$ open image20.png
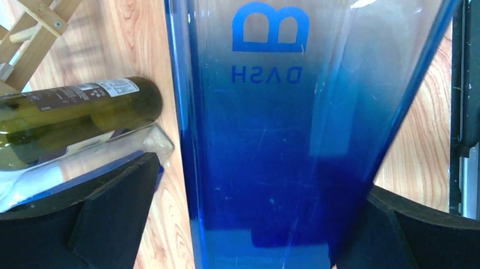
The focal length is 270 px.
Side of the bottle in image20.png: left.
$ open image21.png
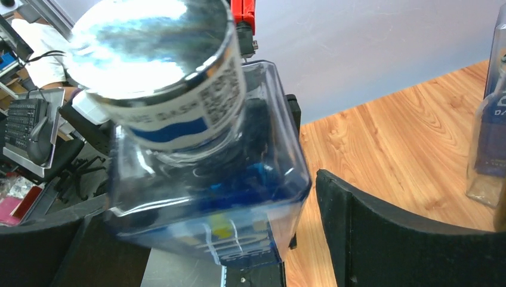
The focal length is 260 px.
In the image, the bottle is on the right.
